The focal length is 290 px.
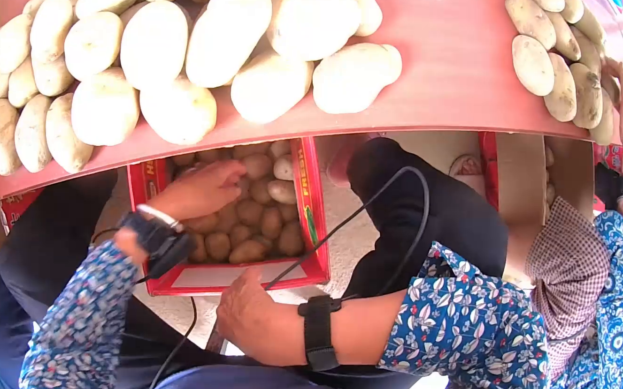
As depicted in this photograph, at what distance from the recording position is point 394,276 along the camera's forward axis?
262mm

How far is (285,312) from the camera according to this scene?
0.715 feet

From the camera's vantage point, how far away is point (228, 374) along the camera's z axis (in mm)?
282

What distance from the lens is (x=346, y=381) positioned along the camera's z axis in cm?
27.6

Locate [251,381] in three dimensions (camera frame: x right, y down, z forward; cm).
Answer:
(-5.9, 20.8, 26.8)

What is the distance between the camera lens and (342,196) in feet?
2.133

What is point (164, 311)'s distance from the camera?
679 millimetres

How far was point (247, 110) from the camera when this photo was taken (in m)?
0.210

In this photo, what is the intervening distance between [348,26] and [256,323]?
0.811 ft

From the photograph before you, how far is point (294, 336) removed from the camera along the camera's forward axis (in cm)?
20.2

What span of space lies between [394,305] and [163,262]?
0.835 ft

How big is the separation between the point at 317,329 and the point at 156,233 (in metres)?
0.187

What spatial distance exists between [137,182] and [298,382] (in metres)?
0.351

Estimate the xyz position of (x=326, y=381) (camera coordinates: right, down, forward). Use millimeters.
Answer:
(26, 208, 277)

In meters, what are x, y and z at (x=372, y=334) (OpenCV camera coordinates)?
(0.049, 0.102, 0.194)

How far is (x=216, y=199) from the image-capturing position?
326 millimetres
